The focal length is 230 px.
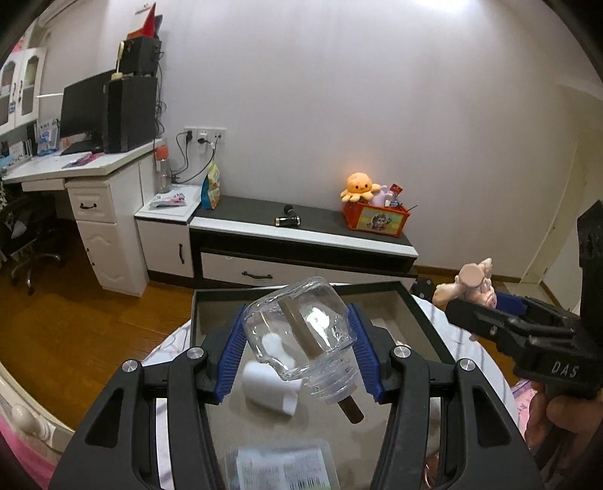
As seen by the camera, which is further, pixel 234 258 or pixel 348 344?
pixel 234 258

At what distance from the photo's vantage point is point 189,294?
1141mm

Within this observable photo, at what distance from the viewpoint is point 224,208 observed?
3.738ft

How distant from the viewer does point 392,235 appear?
1.222 metres

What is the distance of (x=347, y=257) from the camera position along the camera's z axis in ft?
3.669

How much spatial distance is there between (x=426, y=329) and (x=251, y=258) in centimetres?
90.3

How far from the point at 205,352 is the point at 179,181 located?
134.4 centimetres

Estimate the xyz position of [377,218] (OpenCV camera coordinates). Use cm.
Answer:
(42.7, -15.5, 115.8)

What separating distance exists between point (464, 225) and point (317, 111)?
53.78 inches

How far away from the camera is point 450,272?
1.702m

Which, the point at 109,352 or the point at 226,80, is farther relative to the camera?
the point at 226,80

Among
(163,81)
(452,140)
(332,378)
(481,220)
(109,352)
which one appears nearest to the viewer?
(332,378)

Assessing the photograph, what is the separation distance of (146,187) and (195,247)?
16.23 inches

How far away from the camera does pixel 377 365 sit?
0.071 metres

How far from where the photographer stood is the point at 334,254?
3.632ft

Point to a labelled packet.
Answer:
(281, 469)

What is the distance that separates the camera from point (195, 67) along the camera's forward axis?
2.760 feet

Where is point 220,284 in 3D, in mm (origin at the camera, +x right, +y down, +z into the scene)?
(-398, 191, 1169)
